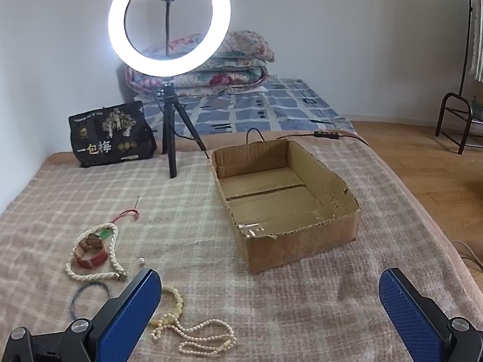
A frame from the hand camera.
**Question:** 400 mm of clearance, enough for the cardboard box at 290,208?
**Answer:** Yes

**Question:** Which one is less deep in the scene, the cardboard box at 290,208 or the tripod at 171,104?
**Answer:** The cardboard box

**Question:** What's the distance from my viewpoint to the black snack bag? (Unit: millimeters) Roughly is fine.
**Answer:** 556 mm

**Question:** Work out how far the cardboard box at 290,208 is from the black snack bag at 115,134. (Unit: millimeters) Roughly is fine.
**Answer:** 476 mm

